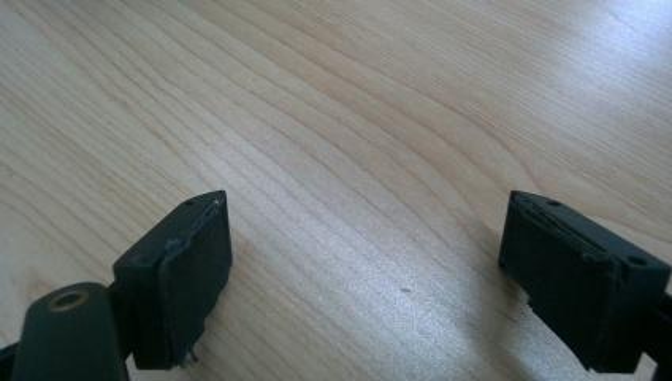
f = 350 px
When you look at this picture and think about how far things are from the camera, which would you say is nearer, the spot at pixel (511, 250) or the spot at pixel (614, 46)?
spot at pixel (511, 250)
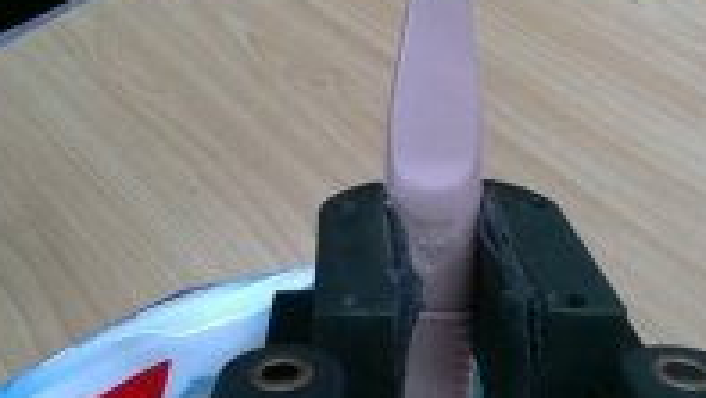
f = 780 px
When you look at this picture and think about how far things are from the camera, which would you say is nearer, the spot at pixel (180, 37) or the spot at pixel (535, 112)?
spot at pixel (535, 112)
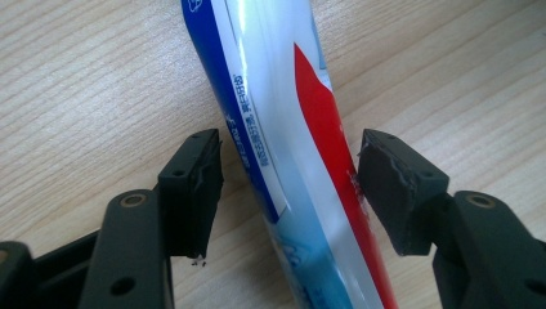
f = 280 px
When you look at this picture and think about how far things are from the camera, which would you say is nearer, the spot at pixel (246, 218) or the spot at pixel (321, 280)?
spot at pixel (321, 280)
